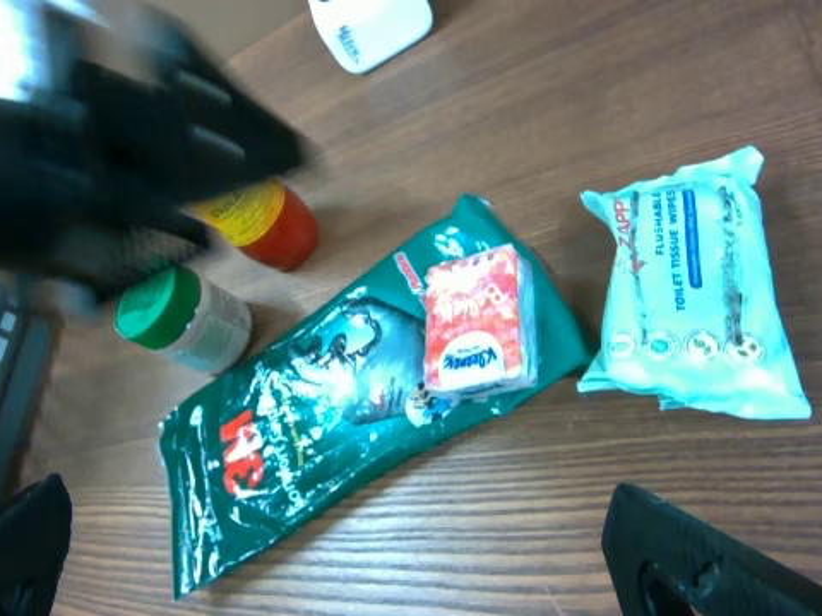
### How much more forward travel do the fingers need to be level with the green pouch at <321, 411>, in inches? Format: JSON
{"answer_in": 8.6}

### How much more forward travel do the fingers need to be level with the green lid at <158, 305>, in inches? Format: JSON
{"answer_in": 10.7}

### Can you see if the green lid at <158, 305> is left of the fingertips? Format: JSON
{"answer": true}

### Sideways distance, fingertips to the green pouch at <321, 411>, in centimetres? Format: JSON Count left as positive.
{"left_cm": 1.1}

